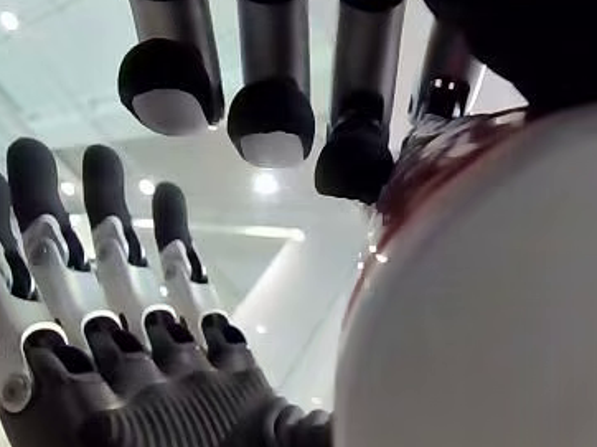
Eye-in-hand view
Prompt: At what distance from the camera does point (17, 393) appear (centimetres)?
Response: ~13.8 centimetres

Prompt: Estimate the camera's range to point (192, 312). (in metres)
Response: ~0.188 metres

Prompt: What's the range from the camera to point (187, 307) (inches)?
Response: ~7.4 inches

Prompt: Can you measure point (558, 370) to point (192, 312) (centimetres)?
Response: ~15.2 centimetres

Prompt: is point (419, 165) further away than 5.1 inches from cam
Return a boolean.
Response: false

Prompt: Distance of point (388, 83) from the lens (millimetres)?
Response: ~142 millimetres

